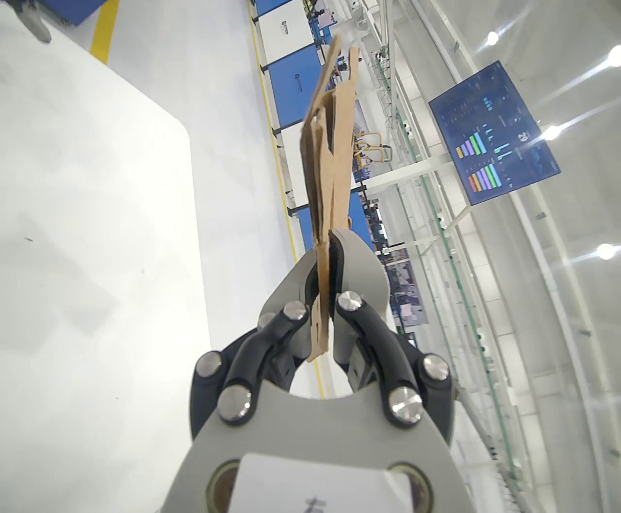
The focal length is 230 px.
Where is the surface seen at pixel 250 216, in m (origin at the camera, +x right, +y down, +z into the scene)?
(-0.747, -0.347, 2.693)

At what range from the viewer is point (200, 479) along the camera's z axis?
46 mm

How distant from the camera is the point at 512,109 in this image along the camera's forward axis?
3.007 metres

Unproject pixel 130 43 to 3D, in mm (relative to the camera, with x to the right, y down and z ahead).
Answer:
(-1319, -1433, 1500)

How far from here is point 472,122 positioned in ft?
10.965

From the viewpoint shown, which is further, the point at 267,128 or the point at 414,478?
the point at 267,128

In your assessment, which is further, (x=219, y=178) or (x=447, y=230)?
(x=447, y=230)

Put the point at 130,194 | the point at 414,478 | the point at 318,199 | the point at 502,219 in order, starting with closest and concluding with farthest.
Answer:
the point at 414,478
the point at 318,199
the point at 130,194
the point at 502,219

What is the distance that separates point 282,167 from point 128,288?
12.009 feet

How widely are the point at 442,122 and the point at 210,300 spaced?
13.371 ft

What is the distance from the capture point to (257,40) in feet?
14.212

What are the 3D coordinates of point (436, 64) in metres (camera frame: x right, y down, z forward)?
(2.219, -3.342, 4.171)

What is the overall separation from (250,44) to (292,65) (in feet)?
4.007

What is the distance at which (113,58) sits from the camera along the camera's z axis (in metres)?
1.335

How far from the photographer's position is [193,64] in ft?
7.520

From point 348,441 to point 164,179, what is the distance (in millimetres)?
805

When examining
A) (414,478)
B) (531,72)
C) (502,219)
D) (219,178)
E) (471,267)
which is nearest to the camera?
(414,478)

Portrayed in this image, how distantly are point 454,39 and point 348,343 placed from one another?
5687mm

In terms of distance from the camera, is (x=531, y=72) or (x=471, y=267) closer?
(x=531, y=72)

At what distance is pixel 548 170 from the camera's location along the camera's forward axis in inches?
111.86

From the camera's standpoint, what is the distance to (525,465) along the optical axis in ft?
13.159

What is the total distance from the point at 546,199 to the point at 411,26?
406.9 centimetres

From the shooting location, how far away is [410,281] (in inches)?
206.53
